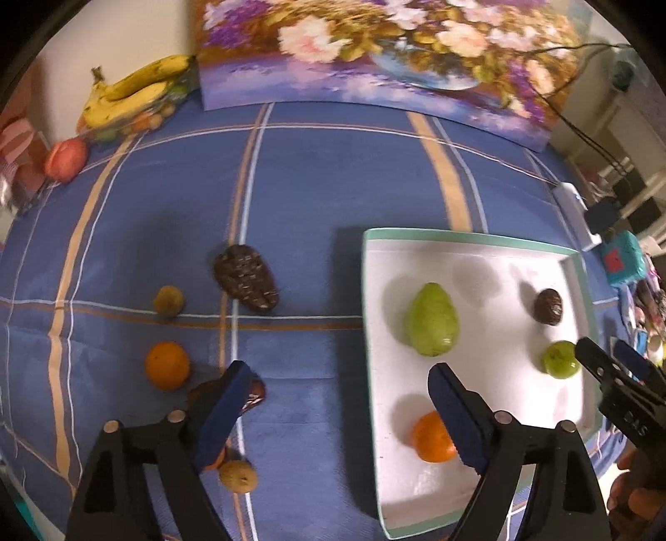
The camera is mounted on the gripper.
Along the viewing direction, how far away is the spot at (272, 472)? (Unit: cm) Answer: 14.9 cm
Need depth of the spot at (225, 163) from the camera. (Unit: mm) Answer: 227 mm
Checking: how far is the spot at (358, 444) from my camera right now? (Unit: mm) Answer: 162 mm
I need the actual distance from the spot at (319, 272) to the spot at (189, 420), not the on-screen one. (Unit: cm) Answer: 15.1 cm
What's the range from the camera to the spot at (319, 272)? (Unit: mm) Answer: 201 mm
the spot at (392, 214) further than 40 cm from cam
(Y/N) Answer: N
